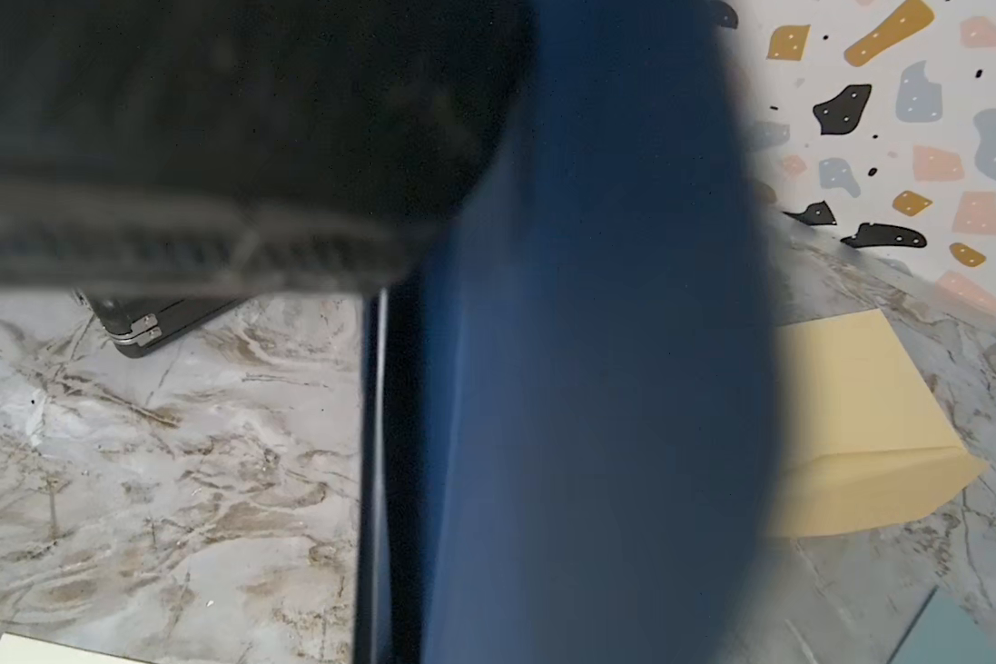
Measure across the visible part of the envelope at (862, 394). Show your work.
Physical size: about 14.7 cm
Edge pixels: (849, 314), (885, 525)
Apparent size = sqrt((885 - 849)^2 + (525 - 314)^2) = 214 px
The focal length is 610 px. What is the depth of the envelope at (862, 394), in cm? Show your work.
Distance = focal length * physical size / apparent size = 610 * 14.7 / 214 = 41.9 cm
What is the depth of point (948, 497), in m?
0.392
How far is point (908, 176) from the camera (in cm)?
45.7
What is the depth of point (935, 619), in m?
0.367
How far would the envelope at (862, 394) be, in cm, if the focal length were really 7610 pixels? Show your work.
Distance = focal length * physical size / apparent size = 7610 * 14.7 / 214 = 522.7 cm
